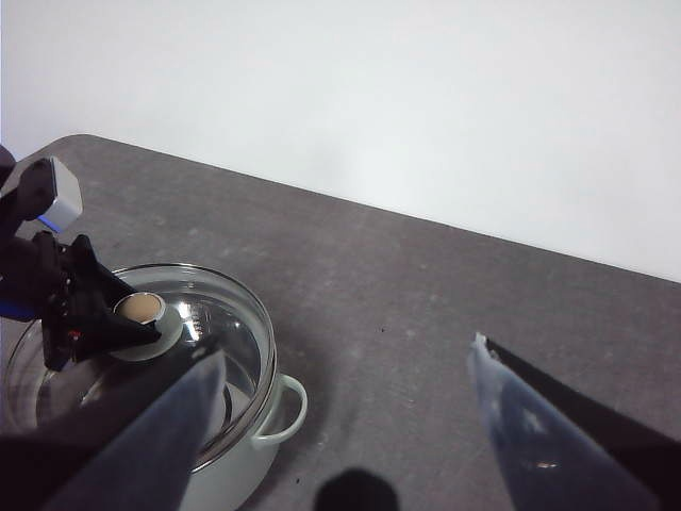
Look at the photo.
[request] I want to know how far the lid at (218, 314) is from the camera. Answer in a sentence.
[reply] That's 20.9 inches.
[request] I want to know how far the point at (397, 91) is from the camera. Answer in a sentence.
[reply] That's 30.4 inches.
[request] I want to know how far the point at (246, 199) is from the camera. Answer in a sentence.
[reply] That's 35.7 inches.
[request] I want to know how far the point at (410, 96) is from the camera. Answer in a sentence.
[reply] That's 30.3 inches.
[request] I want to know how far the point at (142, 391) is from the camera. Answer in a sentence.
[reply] That's 3.7 inches.
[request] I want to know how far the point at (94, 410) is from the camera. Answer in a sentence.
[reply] That's 3.4 inches.
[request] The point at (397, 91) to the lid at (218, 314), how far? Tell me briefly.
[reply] Around 18.3 inches.
